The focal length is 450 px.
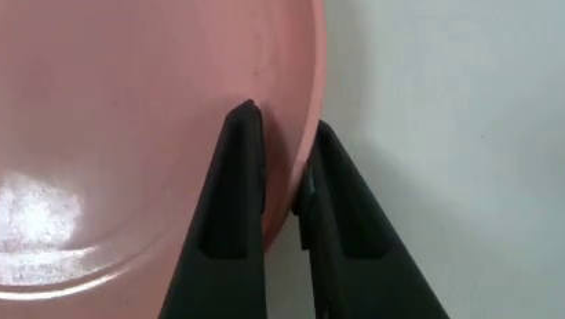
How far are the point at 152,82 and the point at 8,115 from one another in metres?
0.047

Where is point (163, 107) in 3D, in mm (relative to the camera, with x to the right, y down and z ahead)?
(-37, -16, 134)

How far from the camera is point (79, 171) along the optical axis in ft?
0.438

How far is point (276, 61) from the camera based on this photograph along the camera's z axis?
0.126 metres

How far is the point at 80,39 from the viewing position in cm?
13.6

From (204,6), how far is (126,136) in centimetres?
4.6

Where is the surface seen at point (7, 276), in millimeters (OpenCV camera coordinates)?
(-83, 36, 130)

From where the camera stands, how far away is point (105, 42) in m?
0.136

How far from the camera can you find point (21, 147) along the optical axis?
0.134 m

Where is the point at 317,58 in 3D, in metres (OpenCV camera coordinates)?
(0.009, -0.026, 0.115)

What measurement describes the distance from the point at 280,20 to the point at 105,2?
58 mm

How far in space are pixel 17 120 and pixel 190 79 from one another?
5.7cm

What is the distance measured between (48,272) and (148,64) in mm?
70

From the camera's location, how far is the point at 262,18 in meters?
0.128

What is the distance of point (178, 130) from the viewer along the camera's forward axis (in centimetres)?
13.3

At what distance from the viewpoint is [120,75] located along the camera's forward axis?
0.136 meters

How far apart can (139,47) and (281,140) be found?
0.056 metres

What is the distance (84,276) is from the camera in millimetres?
131
